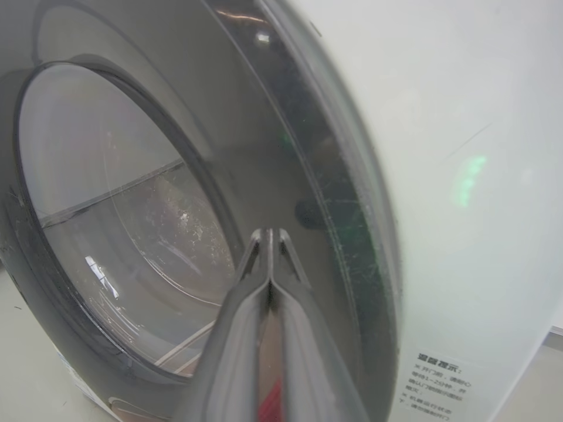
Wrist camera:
Compare the depth of the spot at pixel (63, 303) and the spot at pixel (474, 27). Which is farther?
[1] the spot at pixel (474, 27)
[2] the spot at pixel (63, 303)
2
What's the camera depth reading for the spot at pixel (9, 309)?
[1] 0.321 metres
[2] 0.680 metres
[3] 0.220 metres
[4] 0.467 metres
2
What's the range from the camera to the spot at pixel (0, 356)?
[1] 0.554 metres
[2] 0.344 metres
[3] 0.213 metres
[4] 0.132 metres
1
how far away is the spot at pixel (31, 271) from the camera in this shot
[1] 0.480 metres
[2] 0.163 metres
[3] 0.280 metres
3
Please tell me the depth of the spot at pixel (491, 270) as seen from the camera.
[1] 0.054 metres
[2] 0.183 metres
[3] 0.122 metres
[4] 0.081 metres
3
How far away does the spot at pixel (557, 246) sit from the point where this was shot?
[1] 0.185 metres
[2] 0.110 metres
2
